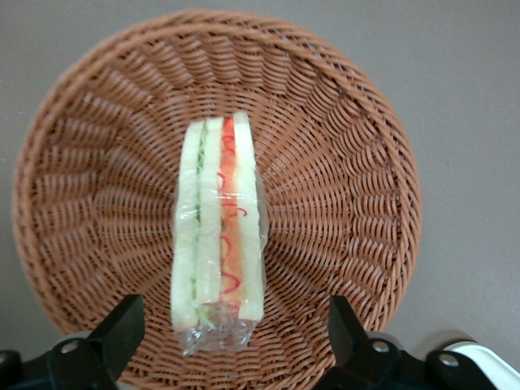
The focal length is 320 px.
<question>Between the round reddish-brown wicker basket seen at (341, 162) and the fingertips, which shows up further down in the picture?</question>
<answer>the fingertips</answer>
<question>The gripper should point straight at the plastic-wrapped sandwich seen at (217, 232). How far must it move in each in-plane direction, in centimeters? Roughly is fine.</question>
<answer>1cm to the left; 3cm up</answer>
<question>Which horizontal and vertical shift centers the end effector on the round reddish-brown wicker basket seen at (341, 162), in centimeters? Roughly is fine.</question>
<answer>8cm to the right; 7cm up</answer>
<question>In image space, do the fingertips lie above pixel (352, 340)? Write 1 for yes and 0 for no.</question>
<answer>1</answer>
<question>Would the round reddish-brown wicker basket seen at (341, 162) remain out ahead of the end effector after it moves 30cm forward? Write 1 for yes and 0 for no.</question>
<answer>0</answer>
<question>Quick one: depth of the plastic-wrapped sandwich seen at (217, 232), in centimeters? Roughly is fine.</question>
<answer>17cm</answer>
